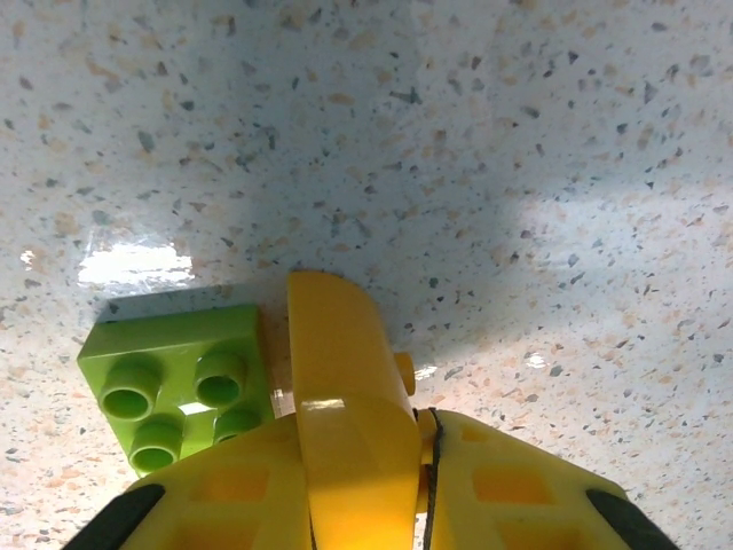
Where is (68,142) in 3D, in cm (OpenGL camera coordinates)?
(-4.6, 2.0, -6.7)

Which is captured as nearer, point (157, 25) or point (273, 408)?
point (157, 25)

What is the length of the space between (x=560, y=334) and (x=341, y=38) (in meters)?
0.08

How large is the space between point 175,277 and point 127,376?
19 mm

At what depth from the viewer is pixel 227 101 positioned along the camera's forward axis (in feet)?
0.22

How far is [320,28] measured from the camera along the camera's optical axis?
65 millimetres

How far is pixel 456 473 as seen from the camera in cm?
6.6

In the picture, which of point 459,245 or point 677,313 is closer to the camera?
point 459,245

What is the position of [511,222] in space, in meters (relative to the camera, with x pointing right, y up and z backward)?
(0.029, 0.010, -0.089)

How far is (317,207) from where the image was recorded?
0.08 metres

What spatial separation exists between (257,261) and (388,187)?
2.8cm

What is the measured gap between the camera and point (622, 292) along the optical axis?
104 millimetres

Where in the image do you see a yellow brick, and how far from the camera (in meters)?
[339, 366], 0.070 meters

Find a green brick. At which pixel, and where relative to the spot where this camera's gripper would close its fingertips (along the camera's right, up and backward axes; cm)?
(172, 384), offset (-3.8, 1.4, 1.0)

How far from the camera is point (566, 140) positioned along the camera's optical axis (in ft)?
0.27

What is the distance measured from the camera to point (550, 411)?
0.12 meters

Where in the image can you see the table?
(515, 173)

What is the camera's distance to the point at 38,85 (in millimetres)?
63

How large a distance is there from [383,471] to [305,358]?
0.02m

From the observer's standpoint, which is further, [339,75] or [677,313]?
[677,313]
